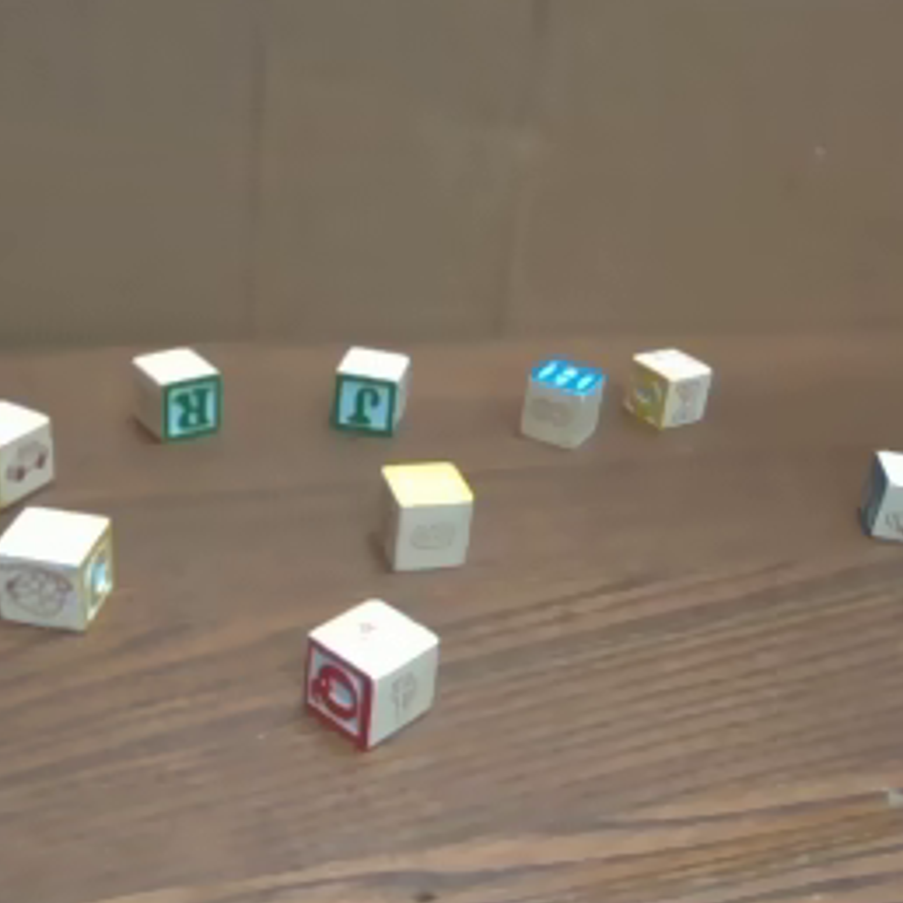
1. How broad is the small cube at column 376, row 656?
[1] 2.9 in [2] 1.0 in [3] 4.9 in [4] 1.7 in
4
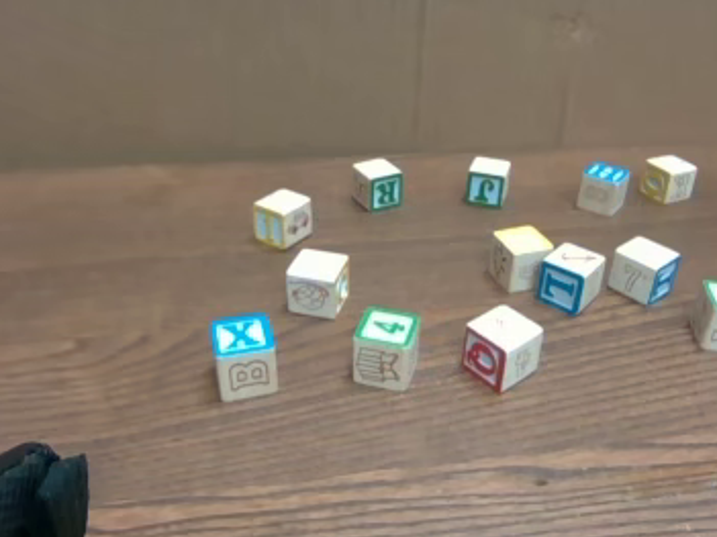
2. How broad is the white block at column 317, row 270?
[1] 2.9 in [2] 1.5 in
2
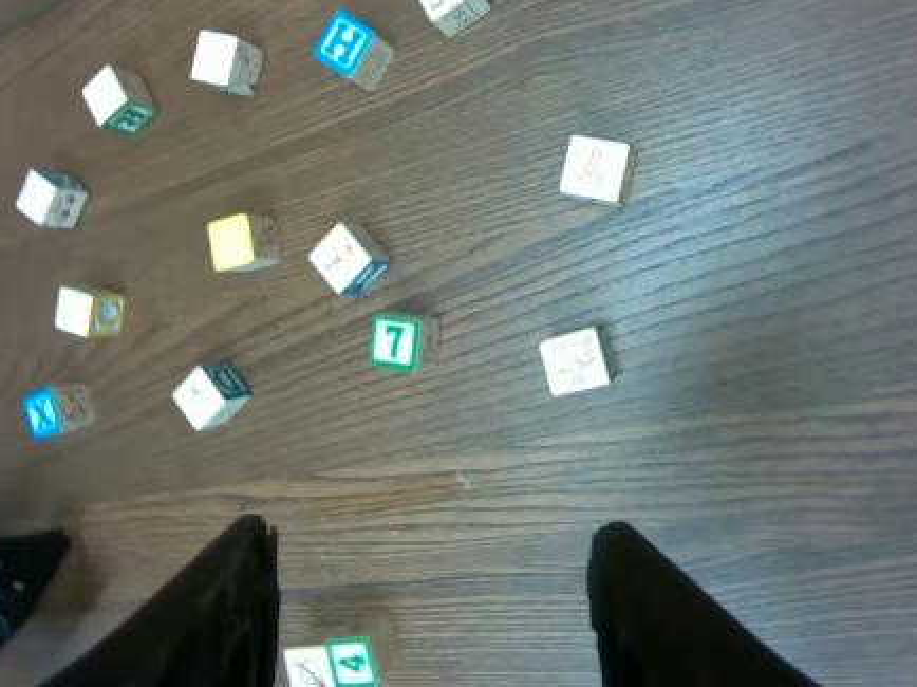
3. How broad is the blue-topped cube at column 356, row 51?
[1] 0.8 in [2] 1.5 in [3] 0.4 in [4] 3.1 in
2
